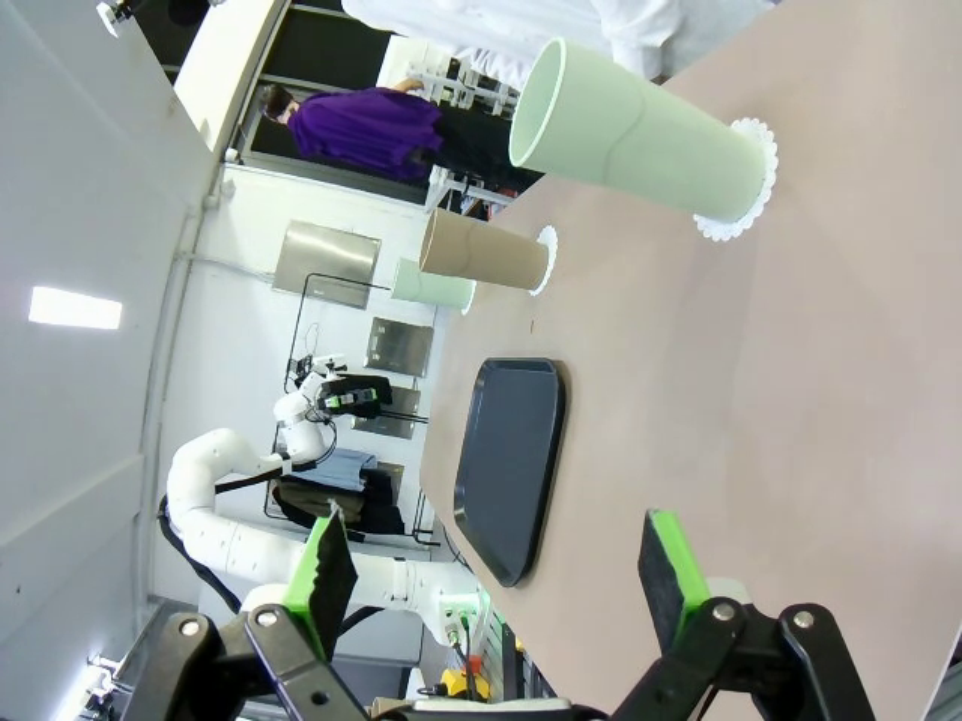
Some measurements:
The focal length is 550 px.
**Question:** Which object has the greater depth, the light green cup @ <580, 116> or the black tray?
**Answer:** the black tray

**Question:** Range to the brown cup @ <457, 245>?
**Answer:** 25.5 inches

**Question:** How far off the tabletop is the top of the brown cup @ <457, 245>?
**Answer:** 5.9 inches

